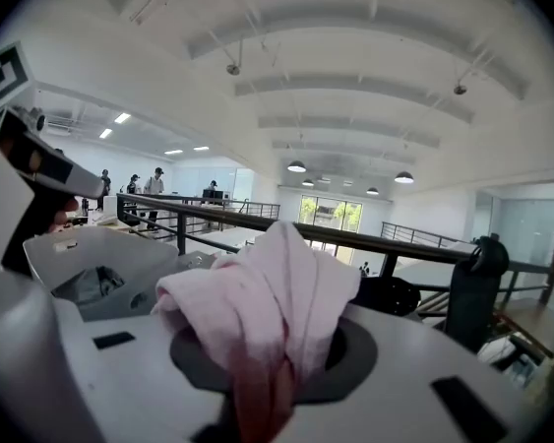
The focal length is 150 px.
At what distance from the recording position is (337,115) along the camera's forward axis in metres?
3.362

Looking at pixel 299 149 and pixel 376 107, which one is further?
pixel 299 149

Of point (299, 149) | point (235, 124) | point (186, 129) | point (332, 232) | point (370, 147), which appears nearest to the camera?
point (332, 232)

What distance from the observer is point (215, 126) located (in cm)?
274.4

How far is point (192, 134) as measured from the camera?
2.287m

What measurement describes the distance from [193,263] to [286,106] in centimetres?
425.2

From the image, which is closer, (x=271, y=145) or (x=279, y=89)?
(x=279, y=89)

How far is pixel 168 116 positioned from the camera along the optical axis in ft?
5.661

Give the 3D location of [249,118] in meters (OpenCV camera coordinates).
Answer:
(-0.810, -3.010, 3.784)

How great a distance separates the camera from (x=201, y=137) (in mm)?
2489

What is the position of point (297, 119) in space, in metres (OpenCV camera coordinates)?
(0.606, -2.996, 3.825)

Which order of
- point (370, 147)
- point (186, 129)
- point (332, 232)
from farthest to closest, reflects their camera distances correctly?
point (370, 147)
point (186, 129)
point (332, 232)

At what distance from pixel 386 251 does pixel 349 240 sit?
193mm

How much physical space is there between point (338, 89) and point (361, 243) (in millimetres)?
3272

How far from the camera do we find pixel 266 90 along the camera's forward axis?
263.1 cm

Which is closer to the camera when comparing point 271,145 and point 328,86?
point 328,86

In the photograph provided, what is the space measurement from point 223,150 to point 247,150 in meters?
1.055

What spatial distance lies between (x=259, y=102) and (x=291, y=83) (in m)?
1.142

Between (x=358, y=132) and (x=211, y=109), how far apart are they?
3974 mm

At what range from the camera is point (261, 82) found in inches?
98.45

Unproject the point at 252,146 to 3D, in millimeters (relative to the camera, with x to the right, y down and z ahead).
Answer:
(-773, -2361, 4313)

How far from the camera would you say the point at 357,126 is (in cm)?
342.9

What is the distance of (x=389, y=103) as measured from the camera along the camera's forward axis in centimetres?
231.0
